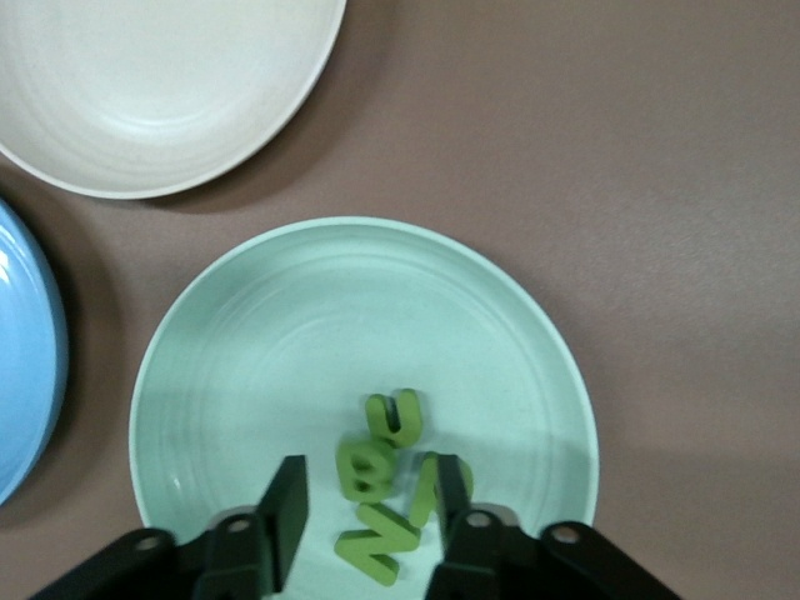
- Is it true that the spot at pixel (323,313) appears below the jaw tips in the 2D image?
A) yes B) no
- B
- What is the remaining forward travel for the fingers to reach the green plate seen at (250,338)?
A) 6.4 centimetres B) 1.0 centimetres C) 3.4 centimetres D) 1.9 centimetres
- A
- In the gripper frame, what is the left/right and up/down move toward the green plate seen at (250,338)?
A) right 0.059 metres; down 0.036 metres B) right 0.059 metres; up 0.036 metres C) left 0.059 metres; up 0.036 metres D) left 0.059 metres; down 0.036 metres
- C
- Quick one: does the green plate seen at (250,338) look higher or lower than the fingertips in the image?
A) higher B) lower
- A
